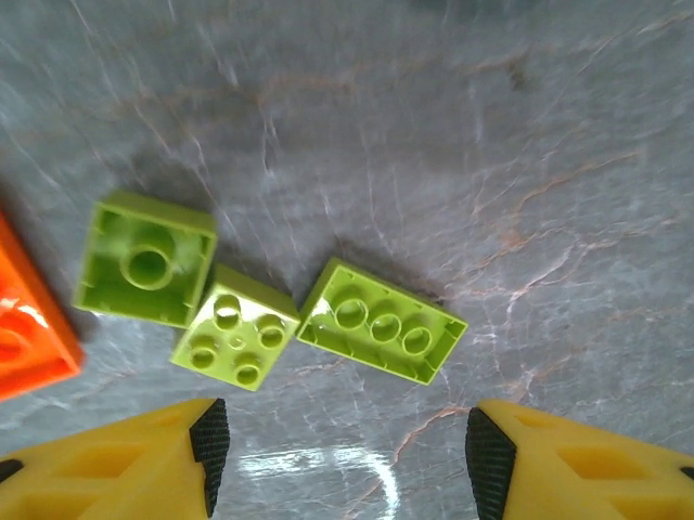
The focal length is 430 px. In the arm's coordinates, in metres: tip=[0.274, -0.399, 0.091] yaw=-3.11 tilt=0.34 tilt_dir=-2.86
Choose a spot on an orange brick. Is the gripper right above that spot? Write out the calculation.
Orange brick: at (21, 325)
Where the gripper would land: (292, 305)
Gap right in the image ≈ -0.082 m
Gap up in the image ≈ 0.005 m, ignoring height (the point only appears below the landing spot because of the viewpoint)
Image right, in the arm's axes = (cos(yaw), sin(yaw)) = (cos(-3.11), sin(-3.11)) = (-1.000, -0.032)
Image up, in the arm's axes = (-sin(yaw), cos(yaw)) = (0.032, -1.000)
Move = gap right × image right + gap up × image up = -0.082 × (-1.000, -0.032) + 0.005 × (0.032, -1.000) = (0.082, -0.002) m
Goal = tip + move = (0.274, -0.399) + (0.082, -0.002) = (0.356, -0.401) m
Distance to move = √(0.082² + (-0.002)²) = 0.082 m
Lined up (within 0.02 m)? 0.082 ≥ 0.02, so no
